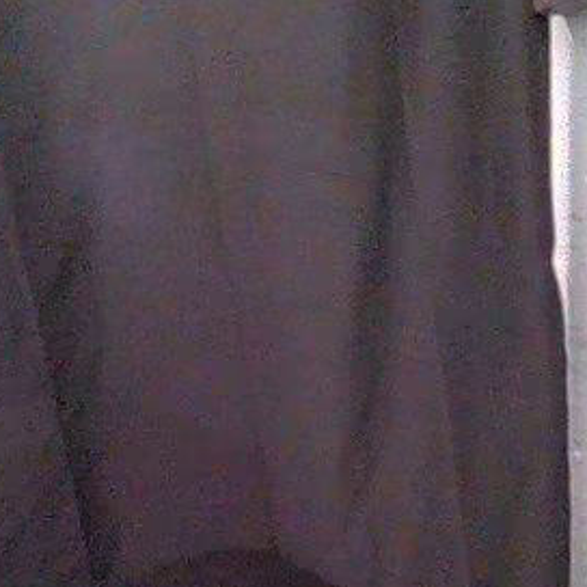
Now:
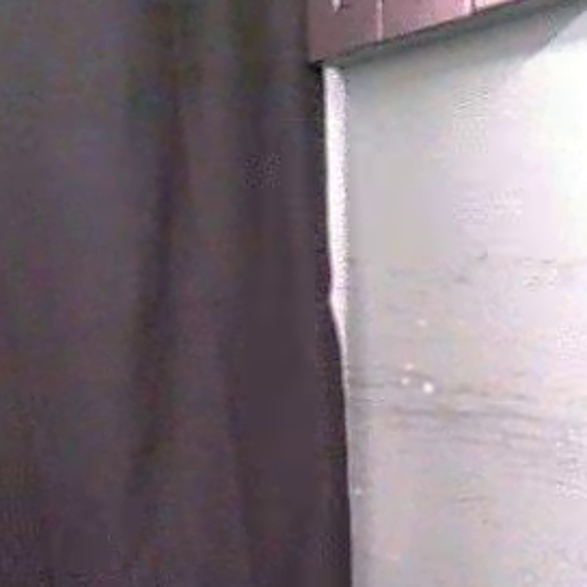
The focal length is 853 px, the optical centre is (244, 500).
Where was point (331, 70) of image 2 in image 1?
[557, 17]
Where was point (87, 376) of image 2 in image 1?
[307, 345]
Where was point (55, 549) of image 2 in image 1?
[275, 510]
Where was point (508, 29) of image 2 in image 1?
out of view
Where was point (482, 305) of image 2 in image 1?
out of view
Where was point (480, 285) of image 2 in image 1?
out of view
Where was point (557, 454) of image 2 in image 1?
out of view
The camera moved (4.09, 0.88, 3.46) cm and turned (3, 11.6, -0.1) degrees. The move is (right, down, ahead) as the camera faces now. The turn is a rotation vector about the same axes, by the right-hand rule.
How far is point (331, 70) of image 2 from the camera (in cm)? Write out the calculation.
Match in image 1: (557, 17)
Lens distortion: too large to triangulate
Depth ≈ 79.6 cm
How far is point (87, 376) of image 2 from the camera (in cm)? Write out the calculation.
Match in image 1: (307, 345)
Lens distortion: small
Corrected for the turn = (307, 345) rotated by (-3, -11.6, 0.1) degrees = (134, 390)
Parallax in x = 134 - 87 = 47 px
Pixels from centre = 134 - 244 = -110 px
Depth = (focal length × move right - pixels from centre × move ahead) / parallax = (853 × 4.09 - (-110) × 3.46) / 47 = (3488.77 - (-380.6)) / 47 = 3869.37 / 47 = 82.3 cm
